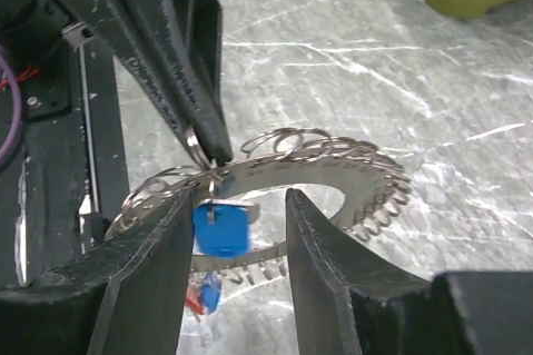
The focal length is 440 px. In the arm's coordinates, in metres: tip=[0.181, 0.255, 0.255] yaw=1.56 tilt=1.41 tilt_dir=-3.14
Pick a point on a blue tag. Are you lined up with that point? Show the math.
Blue tag: pixel (220, 226)
Where the gripper would land, going straight down: (241, 215)
Offset right in the image ≈ -0.008 m
Offset up in the image ≈ -0.003 m
Image right, in the arm's axes = (cos(yaw), sin(yaw)) = (cos(1.56), sin(1.56)) = (0.011, 1.000)
Image up, in the arm's axes = (-sin(yaw), cos(yaw)) = (-1.000, 0.011)
Move = offset right × image right + offset up × image up = -0.008 × (0.011, 1.000) + (-0.003) × (-1.000, 0.011) = (0.003, -0.008) m
Target = tip + move = (0.181, 0.255) + (0.003, -0.008) = (0.184, 0.247) m
Distance to move = √(0.003² + (-0.008)²) = 0.009 m
Lined up (within 0.02 m)? 0.009 < 0.02, so yes
